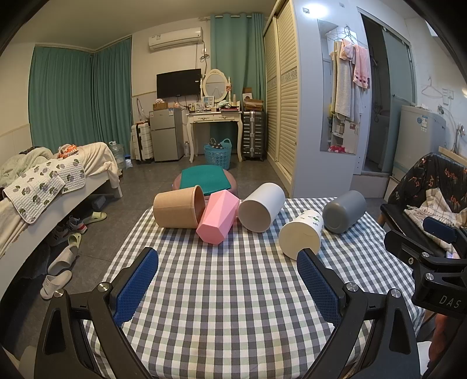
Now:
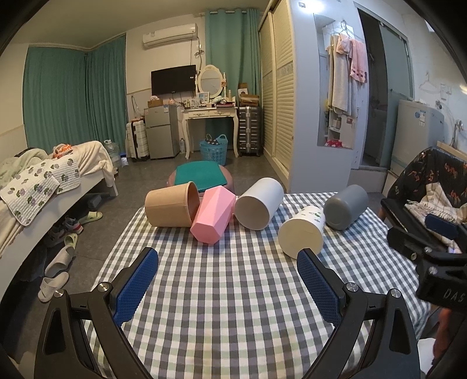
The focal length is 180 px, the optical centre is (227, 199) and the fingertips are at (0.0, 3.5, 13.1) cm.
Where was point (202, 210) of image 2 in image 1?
[208, 212]
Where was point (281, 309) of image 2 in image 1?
[280, 305]
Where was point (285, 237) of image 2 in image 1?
[285, 239]
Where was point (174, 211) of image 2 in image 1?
[181, 213]
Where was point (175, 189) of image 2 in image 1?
[183, 192]
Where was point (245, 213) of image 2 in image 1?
[248, 216]
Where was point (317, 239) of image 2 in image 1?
[315, 241]
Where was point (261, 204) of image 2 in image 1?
[264, 207]
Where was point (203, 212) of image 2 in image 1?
[209, 214]
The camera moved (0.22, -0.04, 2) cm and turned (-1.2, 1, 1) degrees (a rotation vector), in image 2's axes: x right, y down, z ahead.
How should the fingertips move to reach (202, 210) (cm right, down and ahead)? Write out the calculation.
Same point in image 1: (208, 212)
Lens distortion: small
With the camera's turn undone = (208, 212) rotated by (1.2, -1, -1) degrees = (205, 209)
Disparity in x = 205 − 202 = 3 px, too small to triangulate
Depth by eye ≈ 29.5 cm
Right of the camera = (x − centre x) × depth ÷ focal length = (202 − 227) × 29.5 ÷ 180 = -4.1 cm
Down from the camera = (y − centre y) × depth ÷ focal length = (210 − 199) × 29.5 ÷ 180 = 1.8 cm
Offset = (right, down, depth) − fingertips = (-4.1, 1.8, 29.5) − (0.0, 3.5, 13.1) = (-4.1, -1.7, 16.4) cm
If I closed now, would that point be between the fingertips? no
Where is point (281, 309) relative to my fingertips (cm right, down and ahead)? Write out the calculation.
Same point in image 1: (280, 305)
Lens distortion: too large to triangulate
Depth by eye ≈ 18.4 cm
Right of the camera ≈ 6.6 cm
Down from the camera ≈ 13.4 cm
Offset = (right, down, depth) − fingertips = (6.6, 13.4, 18.4) − (0.0, 3.5, 13.1) = (6.6, 9.9, 5.3) cm
If I closed now, would that point be between the fingertips? no
